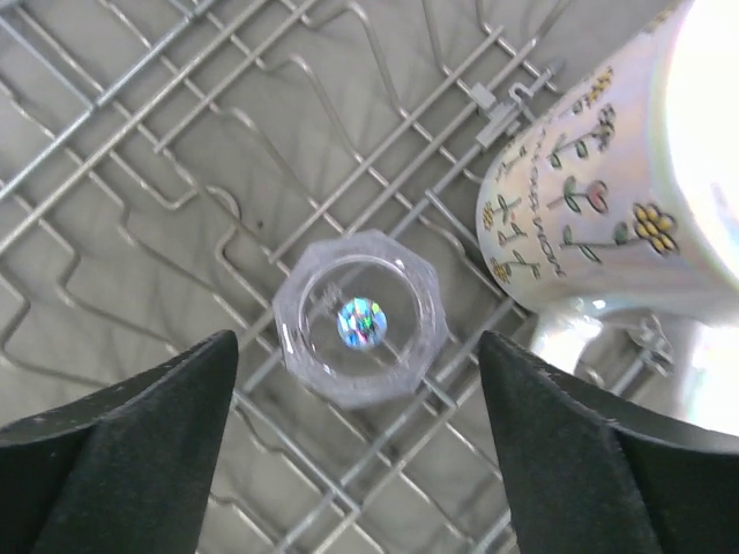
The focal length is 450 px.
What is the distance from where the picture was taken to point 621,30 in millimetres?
212

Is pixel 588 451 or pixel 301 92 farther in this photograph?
pixel 301 92

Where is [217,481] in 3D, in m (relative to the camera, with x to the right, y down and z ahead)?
(-0.064, 0.085, 0.190)

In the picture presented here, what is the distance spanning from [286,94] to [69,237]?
0.374ft

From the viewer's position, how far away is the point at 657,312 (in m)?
0.109

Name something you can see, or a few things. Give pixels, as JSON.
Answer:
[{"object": "glass cup", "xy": [360, 314]}]

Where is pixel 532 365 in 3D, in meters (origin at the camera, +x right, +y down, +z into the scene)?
(0.040, 0.021, 0.112)

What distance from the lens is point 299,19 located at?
0.671ft

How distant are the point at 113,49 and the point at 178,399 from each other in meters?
0.178

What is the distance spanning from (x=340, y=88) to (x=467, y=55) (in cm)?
6.1

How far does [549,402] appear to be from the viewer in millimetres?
95

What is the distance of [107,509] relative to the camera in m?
0.074

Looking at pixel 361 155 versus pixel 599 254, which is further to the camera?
pixel 361 155

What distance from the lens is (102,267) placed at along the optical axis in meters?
0.195

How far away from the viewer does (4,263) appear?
0.192 m

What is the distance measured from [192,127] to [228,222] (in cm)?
4.6

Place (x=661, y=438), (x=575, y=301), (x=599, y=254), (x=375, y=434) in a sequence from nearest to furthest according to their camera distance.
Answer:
1. (x=661, y=438)
2. (x=599, y=254)
3. (x=575, y=301)
4. (x=375, y=434)

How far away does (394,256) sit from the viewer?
0.126 m
